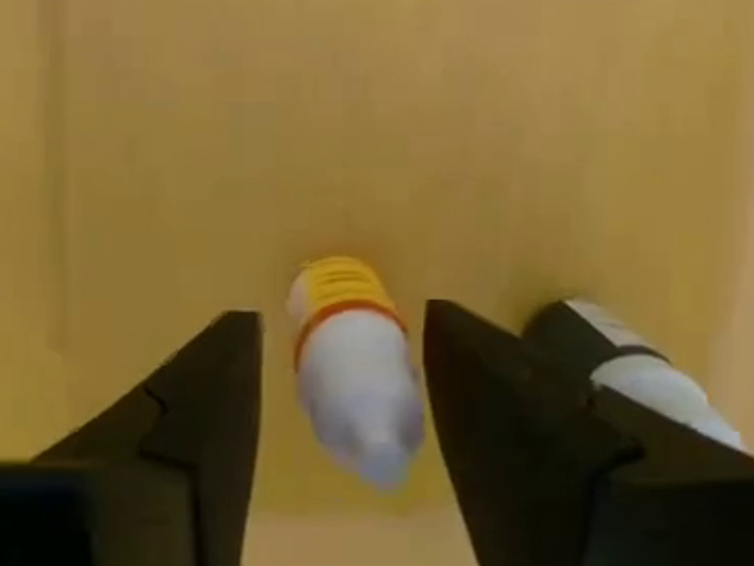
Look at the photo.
the small white-capped bottle at <356, 376> - width (mm)	16
lens-to-small white-capped bottle at <356, 376> distance (mm)	91
